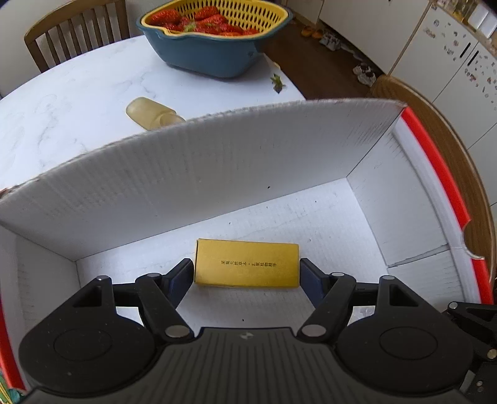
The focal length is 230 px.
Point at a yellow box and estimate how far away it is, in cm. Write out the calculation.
Location: (223, 263)
Edges: (246, 286), (248, 241)
Size in pixels = √((248 - 246)² + (286 - 241)²) = 45 px
Real size ≈ 2.9 cm
Depth = focal length × real size / size in pixels = 230 × 2.9 / 45 = 14.8 cm
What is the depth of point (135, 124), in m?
0.23
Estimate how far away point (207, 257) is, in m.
0.14
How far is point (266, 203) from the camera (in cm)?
20.4
